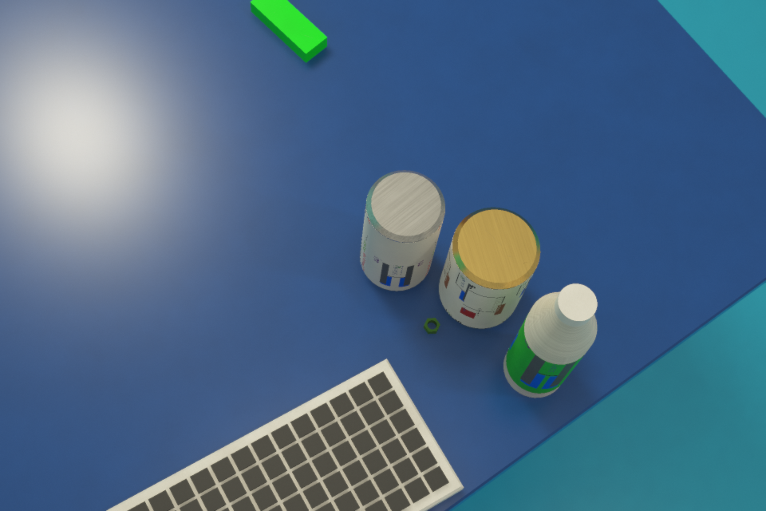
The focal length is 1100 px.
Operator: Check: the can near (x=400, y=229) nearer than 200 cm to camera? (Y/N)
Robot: Y
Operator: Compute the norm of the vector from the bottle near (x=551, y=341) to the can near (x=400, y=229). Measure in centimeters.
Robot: about 15.2 cm
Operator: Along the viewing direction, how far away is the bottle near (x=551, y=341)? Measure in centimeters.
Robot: about 86.2 cm
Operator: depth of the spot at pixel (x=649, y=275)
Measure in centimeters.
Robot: about 103.3 cm
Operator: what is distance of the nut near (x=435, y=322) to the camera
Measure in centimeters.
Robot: about 99.8 cm
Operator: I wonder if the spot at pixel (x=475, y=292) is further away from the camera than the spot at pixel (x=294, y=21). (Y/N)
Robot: N
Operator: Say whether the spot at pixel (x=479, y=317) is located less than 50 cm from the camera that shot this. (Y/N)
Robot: N
